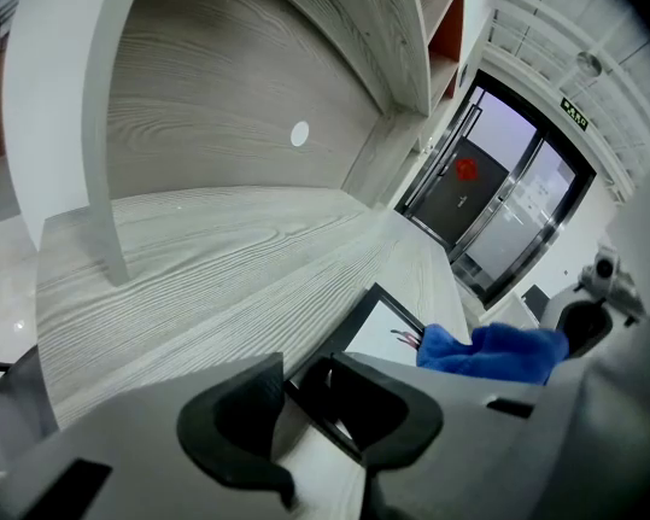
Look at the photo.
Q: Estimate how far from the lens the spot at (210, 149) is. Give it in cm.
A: approx. 19.3 centimeters
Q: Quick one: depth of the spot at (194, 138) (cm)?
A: approx. 16.6 centimeters
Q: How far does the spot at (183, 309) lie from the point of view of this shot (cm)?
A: approx. 9.4 centimeters
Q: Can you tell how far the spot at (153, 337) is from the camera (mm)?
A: approx. 72 millimeters
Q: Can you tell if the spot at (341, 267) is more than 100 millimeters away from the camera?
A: yep
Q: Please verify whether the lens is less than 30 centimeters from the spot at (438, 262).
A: nope
